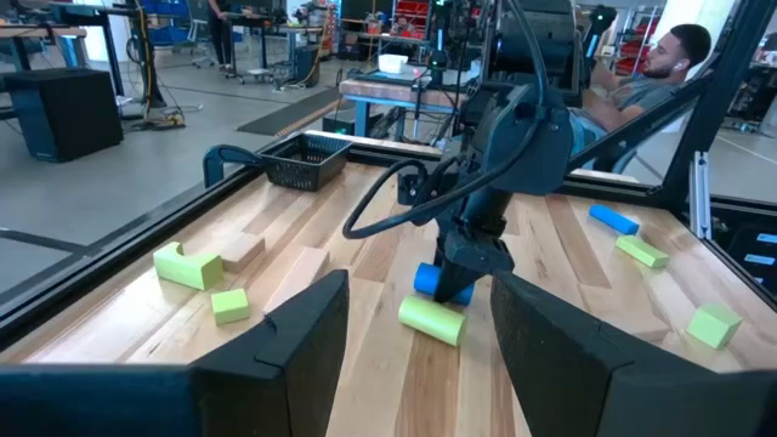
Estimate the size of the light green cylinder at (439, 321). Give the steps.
Physical size ≈ 6.4 cm
Edges: (401, 304), (463, 332)
Size in the image = √((463 - 401)² + (332 - 304)²) = 68 px
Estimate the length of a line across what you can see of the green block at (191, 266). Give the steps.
Physical size ≈ 7.3 cm
Edges: (153, 255), (222, 276)
Size in the image = √((222 - 153)² + (276 - 255)²) = 72 px
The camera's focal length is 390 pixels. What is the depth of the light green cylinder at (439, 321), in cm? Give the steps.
Distance = focal length · physical size / size in the image = 390 · 6.4 / 68 = 36.7 cm
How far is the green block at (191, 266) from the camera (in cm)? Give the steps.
Distance = focal length · physical size / size in the image = 390 · 7.3 / 72 = 39.5 cm
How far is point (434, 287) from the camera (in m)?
0.411
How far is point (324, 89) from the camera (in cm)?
519.7
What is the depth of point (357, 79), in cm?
193.2
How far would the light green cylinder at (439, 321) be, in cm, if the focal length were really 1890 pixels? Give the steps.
Distance = focal length · physical size / size in the image = 1890 · 6.4 / 68 = 177.9 cm
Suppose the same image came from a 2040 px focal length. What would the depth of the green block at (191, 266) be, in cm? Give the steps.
Distance = focal length · physical size / size in the image = 2040 · 7.3 / 72 = 206.8 cm
